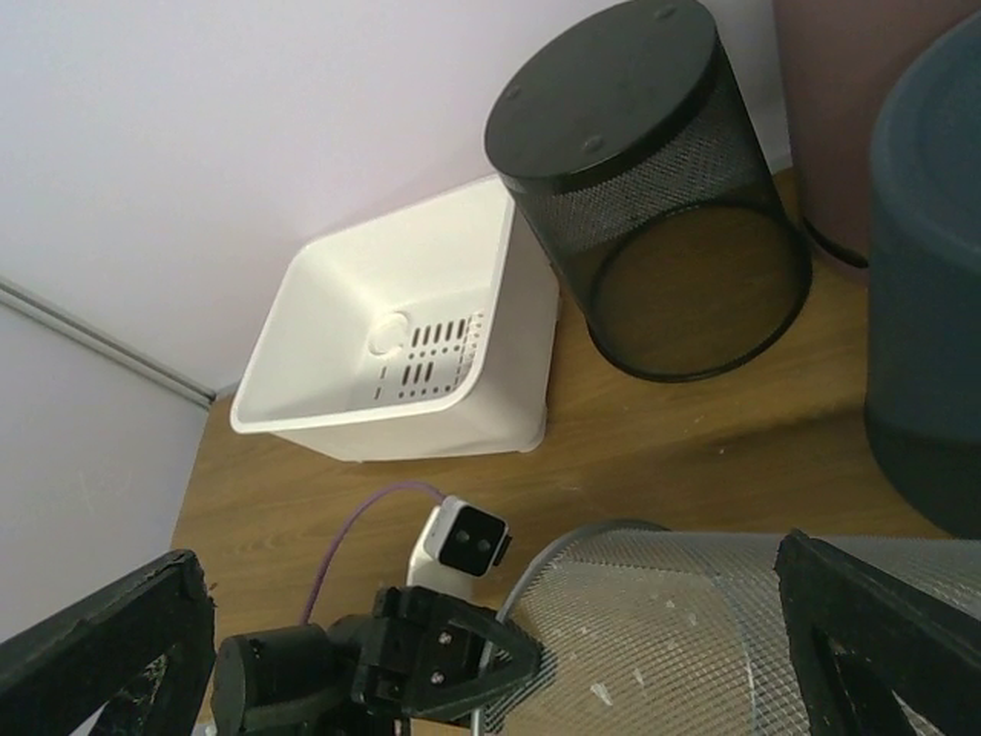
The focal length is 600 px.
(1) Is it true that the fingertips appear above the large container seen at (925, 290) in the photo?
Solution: No.
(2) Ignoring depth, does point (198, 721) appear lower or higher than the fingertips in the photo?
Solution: In the photo, point (198, 721) appears lower than the fingertips.
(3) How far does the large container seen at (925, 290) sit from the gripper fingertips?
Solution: The fingertips are 0.265 metres from the large container seen at (925, 290).
